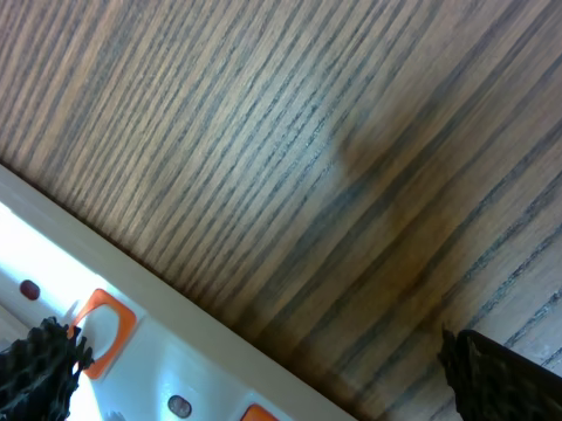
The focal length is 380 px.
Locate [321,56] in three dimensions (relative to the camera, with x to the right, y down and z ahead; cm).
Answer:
(1.1, -4.2, 10.3)

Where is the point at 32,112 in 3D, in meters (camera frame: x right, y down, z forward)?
(-0.086, -0.034, 0.128)

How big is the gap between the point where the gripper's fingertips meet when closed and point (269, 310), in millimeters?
23

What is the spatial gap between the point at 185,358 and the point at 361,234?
0.060 metres

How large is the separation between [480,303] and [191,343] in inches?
3.13

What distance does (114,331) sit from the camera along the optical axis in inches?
4.18

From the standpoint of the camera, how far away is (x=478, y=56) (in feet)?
0.310

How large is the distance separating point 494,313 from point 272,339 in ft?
0.208

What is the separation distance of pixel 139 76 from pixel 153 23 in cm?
1.6

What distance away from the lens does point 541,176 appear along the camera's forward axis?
0.095 m

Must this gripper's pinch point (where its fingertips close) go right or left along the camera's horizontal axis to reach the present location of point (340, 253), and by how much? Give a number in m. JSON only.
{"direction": "right", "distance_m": 0.020}

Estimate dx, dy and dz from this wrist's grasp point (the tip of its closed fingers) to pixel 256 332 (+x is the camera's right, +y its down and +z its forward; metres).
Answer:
(-0.005, 0.004, 0.025)

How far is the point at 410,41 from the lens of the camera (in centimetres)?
9.8

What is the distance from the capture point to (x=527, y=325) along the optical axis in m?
0.101

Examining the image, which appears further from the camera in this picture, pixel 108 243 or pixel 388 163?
pixel 108 243

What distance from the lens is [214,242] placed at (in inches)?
4.68

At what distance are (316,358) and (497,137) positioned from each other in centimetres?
8.0

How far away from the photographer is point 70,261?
0.110m

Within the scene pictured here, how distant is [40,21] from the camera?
4.81 inches

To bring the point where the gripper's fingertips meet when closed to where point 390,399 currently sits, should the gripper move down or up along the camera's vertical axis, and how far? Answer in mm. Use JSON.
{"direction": "down", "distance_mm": 22}

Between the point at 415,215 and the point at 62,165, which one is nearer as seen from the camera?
the point at 415,215

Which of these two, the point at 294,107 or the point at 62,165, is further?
the point at 62,165

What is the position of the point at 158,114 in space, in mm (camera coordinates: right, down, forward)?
(-38, -30, 117)

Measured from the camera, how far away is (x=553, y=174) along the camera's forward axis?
0.095 m

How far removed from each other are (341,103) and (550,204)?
58mm
